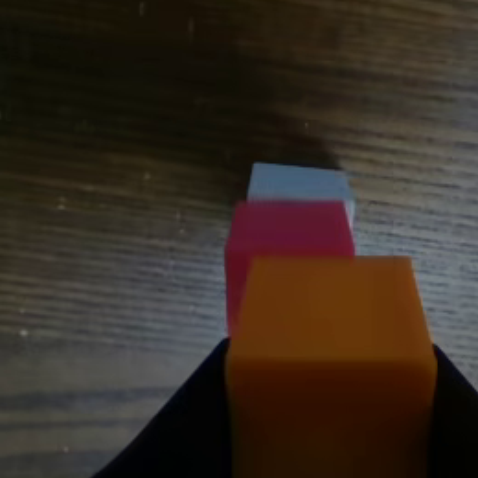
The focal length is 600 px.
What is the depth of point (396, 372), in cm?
7.8
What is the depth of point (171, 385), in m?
0.180
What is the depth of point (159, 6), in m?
0.153
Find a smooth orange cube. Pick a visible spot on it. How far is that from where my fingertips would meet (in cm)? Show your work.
Where the fingertips would meet: pixel (323, 378), depth: about 9.6 cm
Smooth orange cube: pixel (331, 361), depth: about 7.8 cm
Forward = object depth - fingertip depth = 7.8 - 9.6 = -1.8 cm
Right of the fingertips: about 0.1 cm
Down from the fingertips: about -0.9 cm
Straight-line distance = sqrt(forward^2 + right^2 + down^2) = sqrt((-1.8)^2 + 0.1^2 + (-0.9)^2) = 2.0 cm
